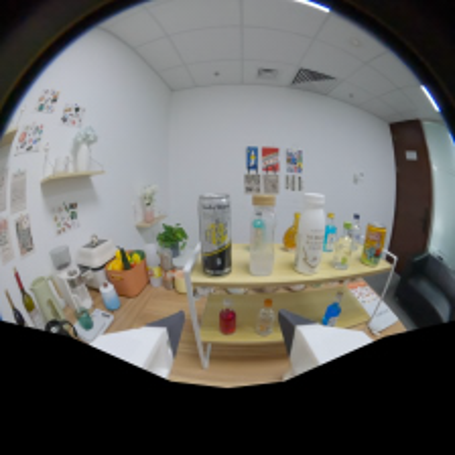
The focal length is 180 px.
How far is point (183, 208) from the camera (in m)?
2.162
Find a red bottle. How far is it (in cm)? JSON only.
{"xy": [228, 319], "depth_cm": 35.0}
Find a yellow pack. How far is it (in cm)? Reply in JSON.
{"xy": [372, 244], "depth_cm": 28.7}
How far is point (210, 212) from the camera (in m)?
0.277
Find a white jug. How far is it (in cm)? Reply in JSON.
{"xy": [309, 234], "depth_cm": 28.5}
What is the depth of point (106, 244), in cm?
74.5
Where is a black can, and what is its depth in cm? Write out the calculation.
Pixel: (214, 236)
Opposite edges: (200, 235), (230, 235)
Size in the image = 230 - 200 = 30 px
Physical size ≈ 5.1 cm
Depth = focal length * physical size / size in the image = 180 * 5.1 / 30 = 30.6 cm
